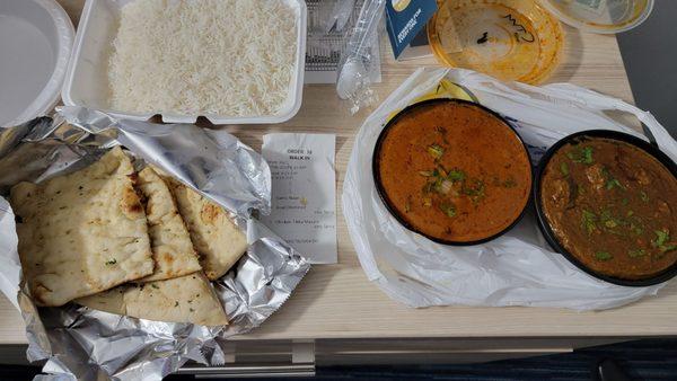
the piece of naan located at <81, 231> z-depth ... 68.5 cm
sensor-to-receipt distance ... 76.5 cm
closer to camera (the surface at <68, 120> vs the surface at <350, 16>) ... the surface at <68, 120>
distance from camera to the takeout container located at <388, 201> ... 71.8 cm
